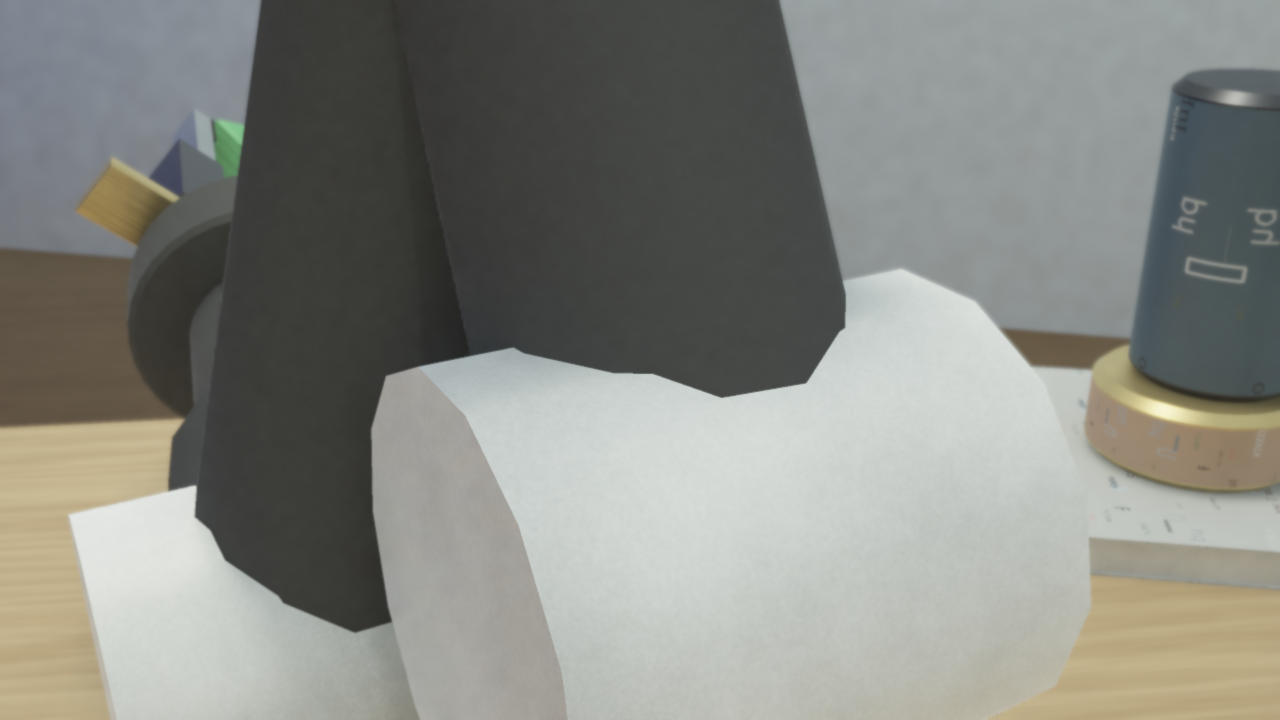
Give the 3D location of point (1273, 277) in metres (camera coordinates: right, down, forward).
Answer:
(0.240, -0.031, 0.467)

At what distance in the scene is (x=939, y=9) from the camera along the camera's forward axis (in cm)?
234.4

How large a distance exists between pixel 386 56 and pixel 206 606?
0.108m

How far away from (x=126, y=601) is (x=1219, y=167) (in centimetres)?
40.5

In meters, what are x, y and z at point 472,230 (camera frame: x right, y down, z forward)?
(-0.026, -0.020, 0.189)

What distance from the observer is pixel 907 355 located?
7.52 inches

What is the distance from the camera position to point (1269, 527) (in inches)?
18.55

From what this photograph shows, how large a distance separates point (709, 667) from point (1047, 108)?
2395 millimetres

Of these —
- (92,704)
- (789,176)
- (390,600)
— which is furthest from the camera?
(92,704)

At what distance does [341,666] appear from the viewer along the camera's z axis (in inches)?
9.28

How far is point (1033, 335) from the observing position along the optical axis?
2.512 m

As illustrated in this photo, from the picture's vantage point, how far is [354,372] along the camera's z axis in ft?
0.721

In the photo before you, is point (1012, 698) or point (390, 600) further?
point (390, 600)

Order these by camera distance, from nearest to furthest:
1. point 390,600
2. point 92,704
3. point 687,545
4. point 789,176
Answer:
point 687,545, point 789,176, point 390,600, point 92,704

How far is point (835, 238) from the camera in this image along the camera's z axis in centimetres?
256.3

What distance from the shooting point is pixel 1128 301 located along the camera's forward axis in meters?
2.469

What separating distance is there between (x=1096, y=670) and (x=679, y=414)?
0.994ft

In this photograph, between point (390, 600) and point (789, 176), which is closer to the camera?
point (789, 176)

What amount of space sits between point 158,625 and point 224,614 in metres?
0.012

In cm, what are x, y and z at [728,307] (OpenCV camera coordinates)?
(1.3, -0.8, 17.8)

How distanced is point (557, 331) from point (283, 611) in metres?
0.094

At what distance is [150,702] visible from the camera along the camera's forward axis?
221 millimetres
